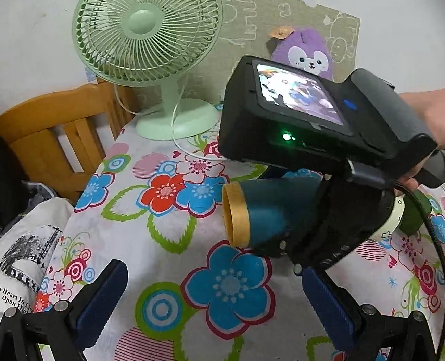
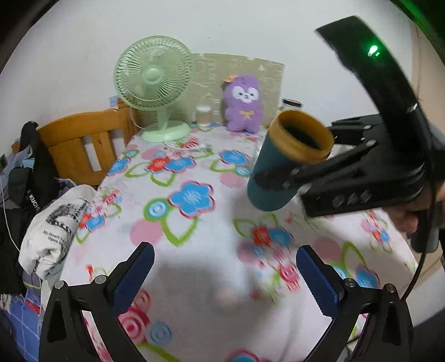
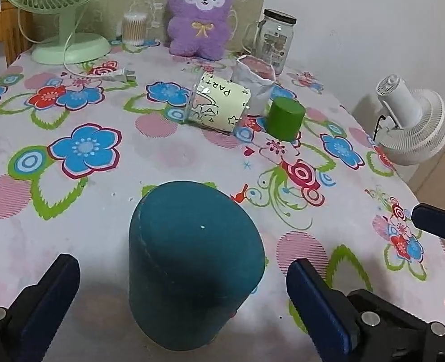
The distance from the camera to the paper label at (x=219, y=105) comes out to 32.2 centimeters.
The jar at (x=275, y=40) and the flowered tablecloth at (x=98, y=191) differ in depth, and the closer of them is the flowered tablecloth.
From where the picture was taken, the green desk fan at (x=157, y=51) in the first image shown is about 24.2 centimeters away.
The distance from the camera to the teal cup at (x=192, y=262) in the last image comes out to 9.9 centimeters.
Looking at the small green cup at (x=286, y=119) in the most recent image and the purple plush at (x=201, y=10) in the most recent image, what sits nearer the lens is the small green cup.
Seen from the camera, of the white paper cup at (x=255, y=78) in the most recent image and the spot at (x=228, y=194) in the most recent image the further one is the white paper cup at (x=255, y=78) in the most recent image.
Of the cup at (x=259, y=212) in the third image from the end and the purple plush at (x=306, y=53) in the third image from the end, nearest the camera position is the cup.
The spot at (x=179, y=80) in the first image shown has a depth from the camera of 36.7 centimeters.
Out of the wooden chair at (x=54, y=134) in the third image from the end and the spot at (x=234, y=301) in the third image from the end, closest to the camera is the spot at (x=234, y=301) in the third image from the end.
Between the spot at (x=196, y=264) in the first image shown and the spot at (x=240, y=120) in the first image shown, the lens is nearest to the spot at (x=240, y=120) in the first image shown.
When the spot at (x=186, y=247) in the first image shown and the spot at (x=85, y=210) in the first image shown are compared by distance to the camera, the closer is the spot at (x=186, y=247) in the first image shown.
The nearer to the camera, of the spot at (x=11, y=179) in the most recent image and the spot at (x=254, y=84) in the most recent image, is the spot at (x=11, y=179) in the most recent image.
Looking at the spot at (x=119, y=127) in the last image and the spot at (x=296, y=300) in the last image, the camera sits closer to the spot at (x=296, y=300) in the last image.
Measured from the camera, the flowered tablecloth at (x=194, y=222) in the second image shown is 26.5 centimeters away.
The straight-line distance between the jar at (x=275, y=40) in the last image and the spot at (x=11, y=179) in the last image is 54.4 centimeters.
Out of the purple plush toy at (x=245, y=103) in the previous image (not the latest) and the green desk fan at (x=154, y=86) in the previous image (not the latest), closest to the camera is the green desk fan.
